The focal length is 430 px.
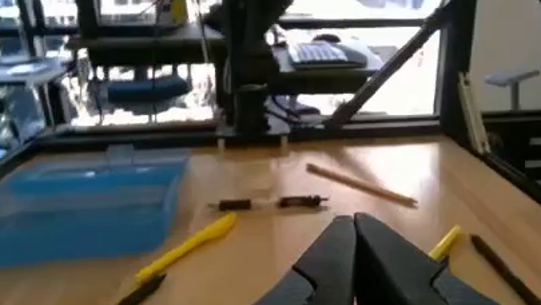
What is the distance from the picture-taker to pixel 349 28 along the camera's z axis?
11.066 ft

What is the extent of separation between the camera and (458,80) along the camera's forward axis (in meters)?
0.726

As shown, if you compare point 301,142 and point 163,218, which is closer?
point 163,218

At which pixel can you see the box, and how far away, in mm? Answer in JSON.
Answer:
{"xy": [64, 209], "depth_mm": 563}

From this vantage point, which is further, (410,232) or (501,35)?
(501,35)

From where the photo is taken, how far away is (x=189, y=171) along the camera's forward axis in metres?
0.667

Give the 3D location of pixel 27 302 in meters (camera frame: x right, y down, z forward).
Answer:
(-0.207, 0.129, 0.390)

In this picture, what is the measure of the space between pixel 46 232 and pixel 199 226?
0.496 ft

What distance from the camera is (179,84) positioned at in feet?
8.726

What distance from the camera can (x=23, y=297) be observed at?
0.398 metres

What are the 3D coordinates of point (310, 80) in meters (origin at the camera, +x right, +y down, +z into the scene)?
(0.097, -0.169, 1.023)

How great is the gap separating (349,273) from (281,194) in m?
0.502

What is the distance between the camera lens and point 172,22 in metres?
1.296

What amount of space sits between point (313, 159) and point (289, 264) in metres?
0.286

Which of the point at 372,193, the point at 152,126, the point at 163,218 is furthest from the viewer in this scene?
the point at 152,126

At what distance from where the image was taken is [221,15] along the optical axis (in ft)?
1.855

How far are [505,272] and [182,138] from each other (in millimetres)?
552

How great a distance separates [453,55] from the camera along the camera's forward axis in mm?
716
